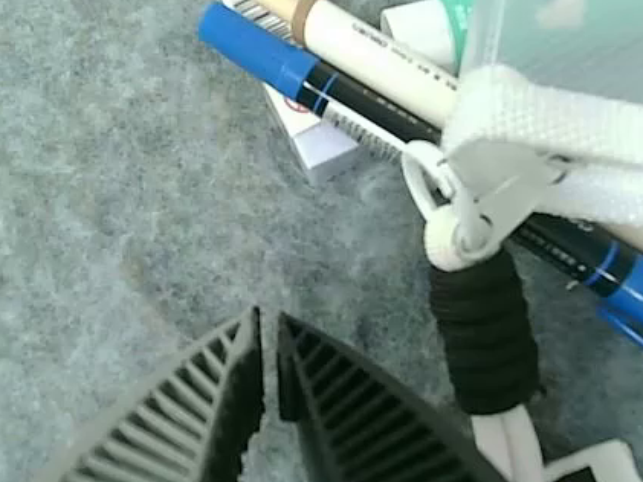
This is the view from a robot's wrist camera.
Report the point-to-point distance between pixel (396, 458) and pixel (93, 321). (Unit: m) 0.100 m
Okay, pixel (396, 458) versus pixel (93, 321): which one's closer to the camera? pixel (396, 458)
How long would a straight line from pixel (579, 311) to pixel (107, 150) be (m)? 0.123 m
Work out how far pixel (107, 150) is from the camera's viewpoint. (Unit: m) 0.179 m
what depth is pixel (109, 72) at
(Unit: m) 0.184 m
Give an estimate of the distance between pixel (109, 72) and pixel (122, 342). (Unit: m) 0.071 m
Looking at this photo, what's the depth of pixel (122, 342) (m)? 0.169 m
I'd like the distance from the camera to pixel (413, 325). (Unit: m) 0.163 m
